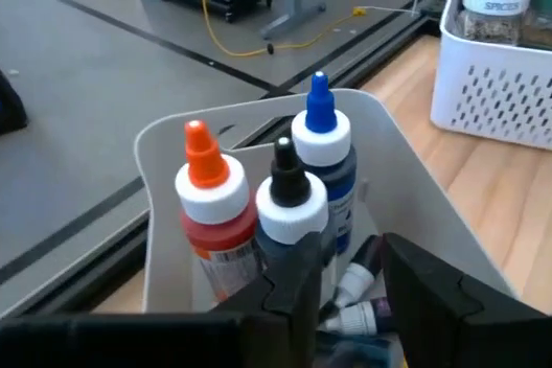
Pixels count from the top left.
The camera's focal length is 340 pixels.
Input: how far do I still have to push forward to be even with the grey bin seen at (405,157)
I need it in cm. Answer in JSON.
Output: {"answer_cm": 8.5}
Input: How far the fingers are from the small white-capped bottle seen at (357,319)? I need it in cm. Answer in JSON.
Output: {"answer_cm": 7.5}
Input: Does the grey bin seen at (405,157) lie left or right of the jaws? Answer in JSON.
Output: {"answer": "right"}
